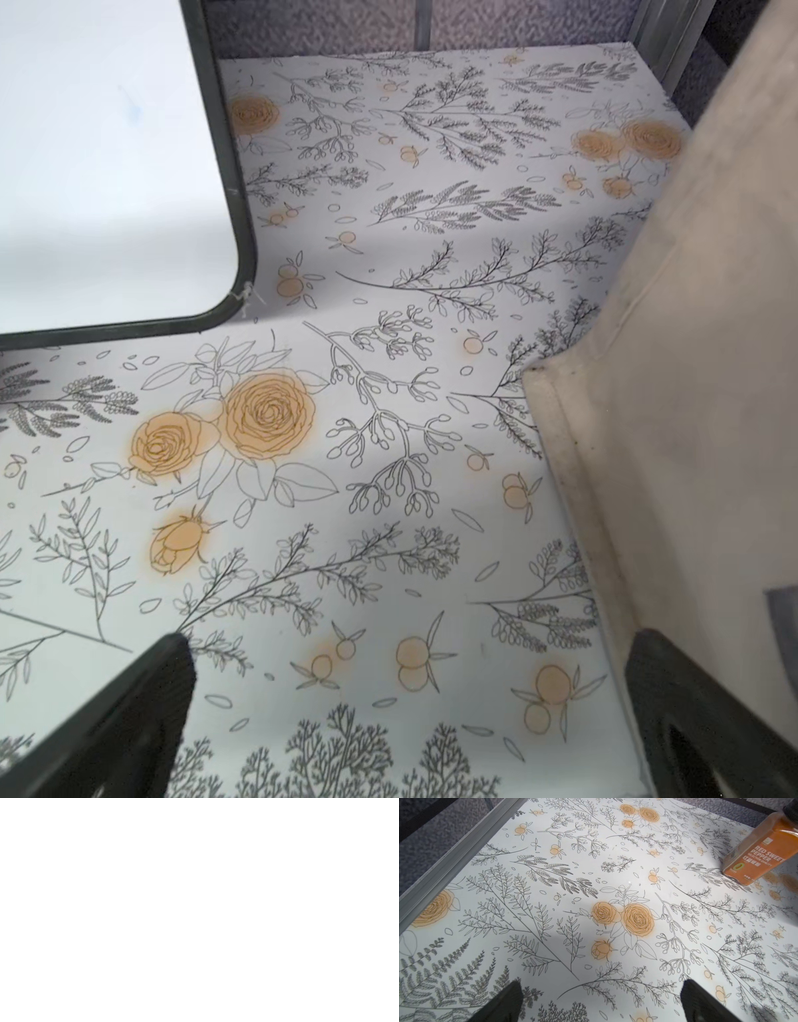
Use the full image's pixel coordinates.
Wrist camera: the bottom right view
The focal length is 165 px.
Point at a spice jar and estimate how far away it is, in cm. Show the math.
Location: (769, 848)
Opposite edges: (763, 821), (788, 858)
Apparent span = sqrt((788 - 763)**2 + (858 - 821)**2) = 45 px
Physical span ~ 5.3 cm
Depth = focal length * physical span / apparent span = 165 * 5.3 / 45 = 19.4 cm
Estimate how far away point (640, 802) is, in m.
0.320
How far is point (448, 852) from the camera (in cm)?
24.5
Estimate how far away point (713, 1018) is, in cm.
6.4
